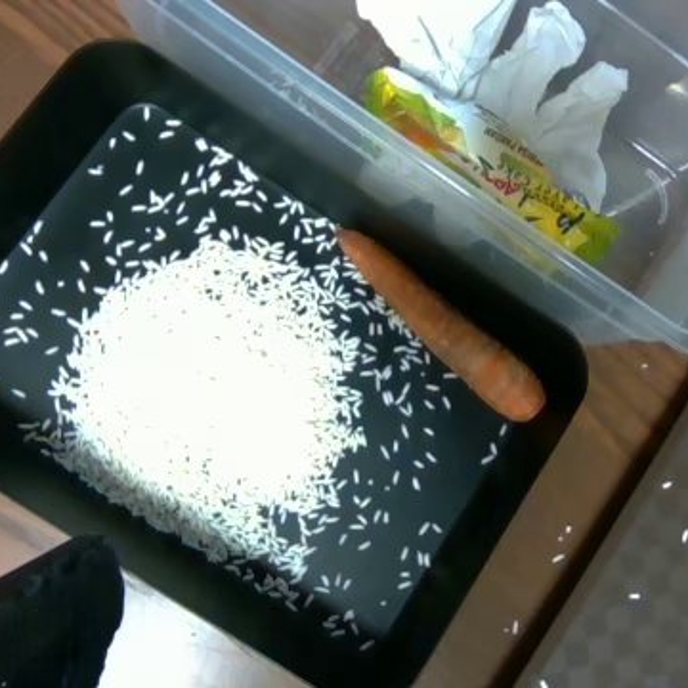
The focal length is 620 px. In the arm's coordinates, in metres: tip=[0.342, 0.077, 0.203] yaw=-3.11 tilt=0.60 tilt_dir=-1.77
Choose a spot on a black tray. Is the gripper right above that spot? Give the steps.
Black tray: pixel (113, 77)
Going straight down, the gripper lands at: (338, 468)
Gap right in the image ≈ -0.109 m
Gap up in the image ≈ 0.180 m
Image right, in the arm's axes = (cos(yaw), sin(yaw)) = (cos(-3.11), sin(-3.11)) = (-1.000, -0.032)
Image up, in the arm's axes = (-sin(yaw), cos(yaw)) = (0.032, -1.000)
Move = gap right * image right + gap up * image up = -0.109 * (-1.000, -0.032) + 0.180 * (0.032, -1.000) = (0.115, -0.177) m
New position = tip + move = (0.342, 0.077) + (0.115, -0.177) = (0.457, -0.100) m
Length of the move = sqrt(0.115^2 + (-0.177)^2) = 0.211 m
Lined up (within 0.02 m)? 0.211 >= 0.02, so no
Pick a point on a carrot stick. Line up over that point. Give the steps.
Carrot stick: pixel (478, 360)
Going straight down, the gripper lands at: (338, 468)
Gap right in the image ≈ 0.064 m
Gap up in the image ≈ 0.052 m
Image right, in the arm's axes = (cos(yaw), sin(yaw)) = (cos(-3.11), sin(-3.11)) = (-1.000, -0.032)
Image up, in the arm's axes = (-sin(yaw), cos(yaw)) = (0.032, -1.000)
Move = gap right * image right + gap up * image up = 0.064 * (-1.000, -0.032) + 0.052 * (0.032, -1.000) = (-0.062, -0.054) m
New position = tip + move = (0.342, 0.077) + (-0.062, -0.054) = (0.280, 0.023) m
Length of the move = sqrt((-0.062)^2 + (-0.054)^2) = 0.082 m
Lined up already (within 0.02 m)? 0.082 >= 0.02, so no
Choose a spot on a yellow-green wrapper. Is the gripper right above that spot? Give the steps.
Yellow-green wrapper: pixel (453, 127)
Going straight down, the gripper lands at: (338, 468)
Gap right in the image ≈ 0.044 m
Gap up in the image ≈ 0.150 m
Image right, in the arm's axes = (cos(yaw), sin(yaw)) = (cos(-3.11), sin(-3.11)) = (-1.000, -0.032)
Image up, in the arm's axes = (-sin(yaw), cos(yaw)) = (0.032, -1.000)
Move = gap right * image right + gap up * image up = 0.044 * (-1.000, -0.032) + 0.150 * (0.032, -1.000) = (-0.039, -0.151) m
New position = tip + move = (0.342, 0.077) + (-0.039, -0.151) = (0.303, -0.074) m
Length of the move = sqrt((-0.039)^2 + (-0.151)^2) = 0.156 m
Lined up (within 0.02 m)? 0.156 >= 0.02, so no
